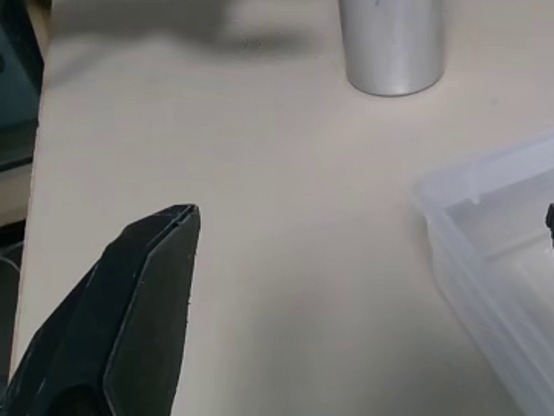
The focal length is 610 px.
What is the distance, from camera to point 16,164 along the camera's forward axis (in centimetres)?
151.5

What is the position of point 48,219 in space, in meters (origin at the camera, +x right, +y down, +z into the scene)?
(-0.103, 0.005, 0.283)

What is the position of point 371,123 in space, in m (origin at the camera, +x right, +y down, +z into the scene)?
(0.046, -0.042, 0.294)

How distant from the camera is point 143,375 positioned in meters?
0.091

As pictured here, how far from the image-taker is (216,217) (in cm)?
26.2

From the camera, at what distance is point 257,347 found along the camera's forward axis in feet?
0.677

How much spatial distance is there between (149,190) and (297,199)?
0.073 meters

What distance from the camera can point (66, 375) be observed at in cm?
7.8

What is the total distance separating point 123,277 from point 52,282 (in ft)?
0.563

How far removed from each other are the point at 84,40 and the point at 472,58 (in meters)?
0.271

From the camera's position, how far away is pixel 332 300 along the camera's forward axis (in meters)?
0.214

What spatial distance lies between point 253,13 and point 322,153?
0.598 ft

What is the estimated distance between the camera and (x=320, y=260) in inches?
9.05

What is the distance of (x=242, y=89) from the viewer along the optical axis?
342 millimetres

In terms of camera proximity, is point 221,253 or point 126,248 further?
point 221,253

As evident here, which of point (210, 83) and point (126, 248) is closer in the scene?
point (126, 248)

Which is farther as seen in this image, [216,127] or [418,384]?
[216,127]

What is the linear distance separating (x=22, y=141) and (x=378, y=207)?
143.3cm

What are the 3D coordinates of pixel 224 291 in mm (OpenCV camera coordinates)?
(-19, 31, 229)

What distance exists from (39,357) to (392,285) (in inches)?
5.93

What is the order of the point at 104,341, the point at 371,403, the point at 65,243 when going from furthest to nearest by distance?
1. the point at 65,243
2. the point at 371,403
3. the point at 104,341

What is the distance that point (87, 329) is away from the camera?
8.5 cm

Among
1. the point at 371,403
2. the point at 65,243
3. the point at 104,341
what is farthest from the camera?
the point at 65,243
